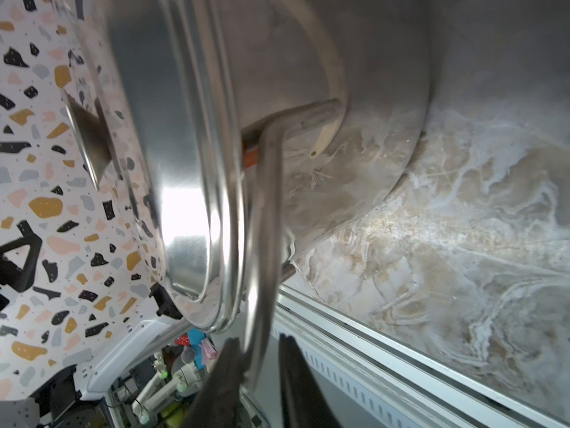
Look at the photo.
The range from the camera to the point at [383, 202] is 0.220 m.
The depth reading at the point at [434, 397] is 0.247 m.
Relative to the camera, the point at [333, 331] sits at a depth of 0.328 m.
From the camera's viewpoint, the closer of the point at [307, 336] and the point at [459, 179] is the point at [459, 179].
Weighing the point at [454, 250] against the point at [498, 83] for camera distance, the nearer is the point at [498, 83].
